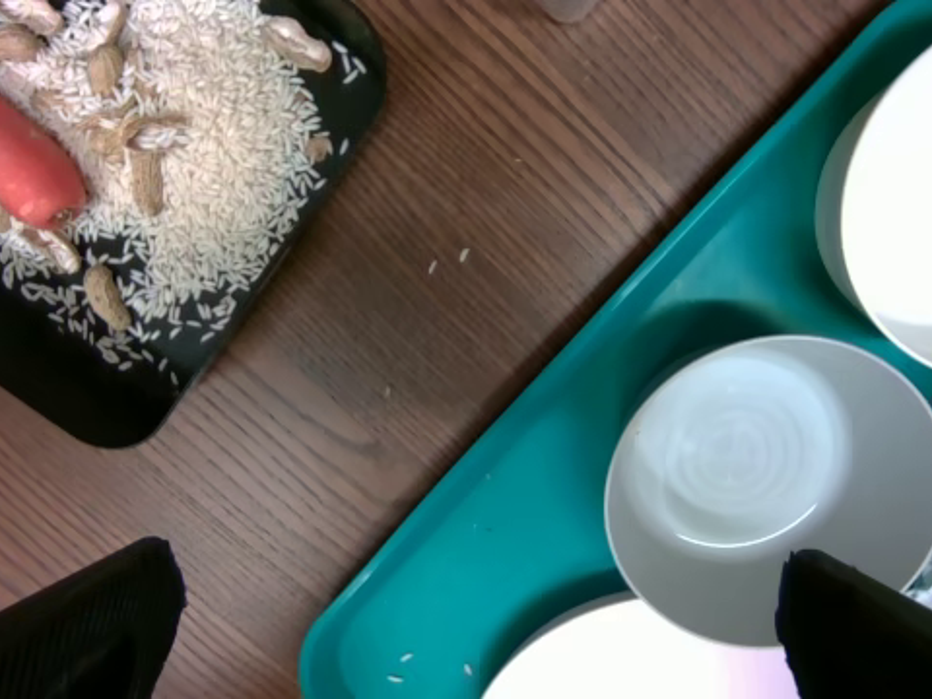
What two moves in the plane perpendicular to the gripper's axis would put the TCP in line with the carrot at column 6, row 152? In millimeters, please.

171 to the left and 37 up

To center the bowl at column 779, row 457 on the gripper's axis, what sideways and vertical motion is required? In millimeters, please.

125 to the right and 83 down

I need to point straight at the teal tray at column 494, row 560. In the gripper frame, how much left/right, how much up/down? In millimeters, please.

6 to the right and 137 down

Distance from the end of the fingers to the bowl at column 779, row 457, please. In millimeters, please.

209

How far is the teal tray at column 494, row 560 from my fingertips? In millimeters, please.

197

